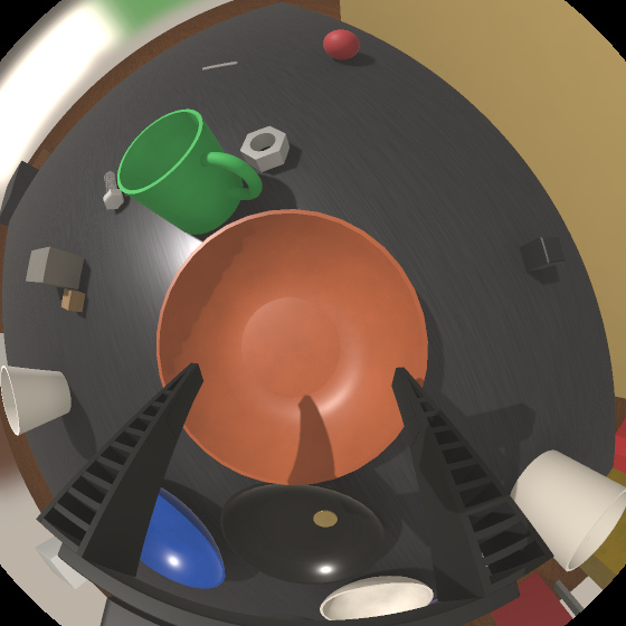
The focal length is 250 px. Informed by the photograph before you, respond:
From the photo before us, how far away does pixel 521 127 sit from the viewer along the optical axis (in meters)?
0.244

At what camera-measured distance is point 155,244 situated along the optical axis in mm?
212

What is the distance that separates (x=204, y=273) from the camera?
0.168 metres

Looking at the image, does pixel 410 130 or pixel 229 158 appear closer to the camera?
pixel 229 158

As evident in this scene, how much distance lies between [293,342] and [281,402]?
0.048 meters

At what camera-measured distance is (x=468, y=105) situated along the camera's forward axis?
7.49 inches

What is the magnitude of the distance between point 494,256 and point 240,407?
0.250 metres

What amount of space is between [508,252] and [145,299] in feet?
1.142

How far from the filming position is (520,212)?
17.6cm

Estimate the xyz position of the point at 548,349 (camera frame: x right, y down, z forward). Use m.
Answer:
(0.228, 0.035, 0.164)

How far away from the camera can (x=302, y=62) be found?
8.61 inches

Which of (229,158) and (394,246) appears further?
(394,246)

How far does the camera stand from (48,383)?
0.183 meters

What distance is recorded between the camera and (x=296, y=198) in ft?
0.654

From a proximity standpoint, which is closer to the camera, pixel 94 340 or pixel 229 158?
pixel 229 158

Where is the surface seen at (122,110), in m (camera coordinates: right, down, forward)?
(-0.358, -0.381, 0.257)

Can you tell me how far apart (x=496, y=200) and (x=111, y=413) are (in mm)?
470
